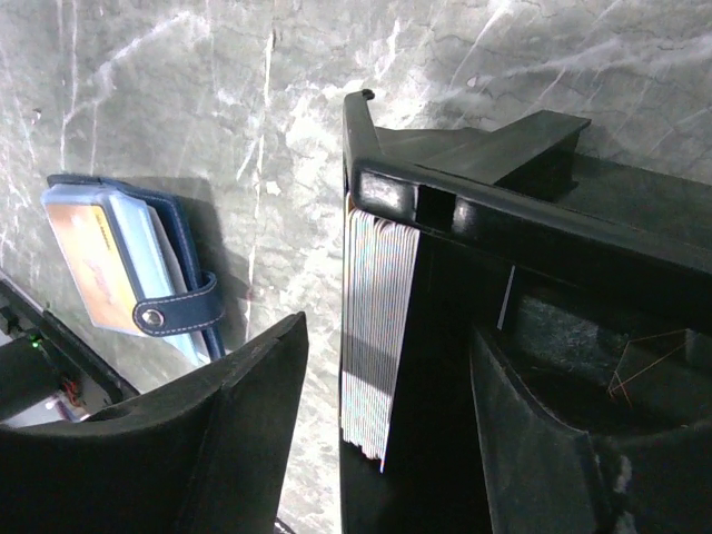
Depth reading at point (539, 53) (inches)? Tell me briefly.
Close to 5.1 inches.
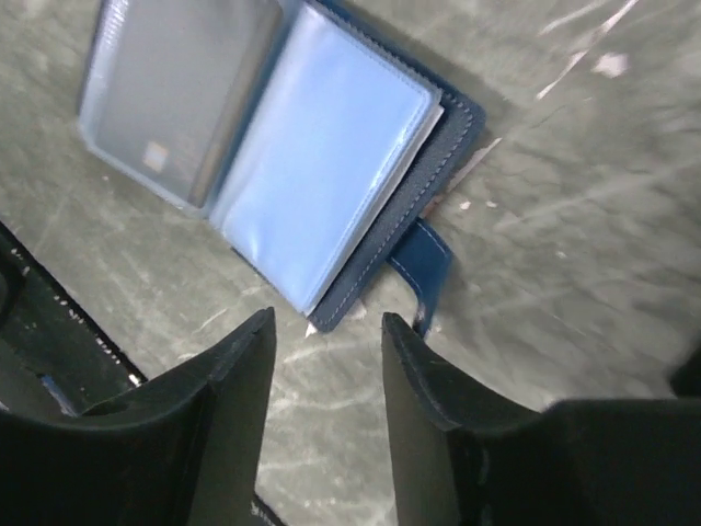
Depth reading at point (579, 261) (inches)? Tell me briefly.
Close to 6.4 inches.
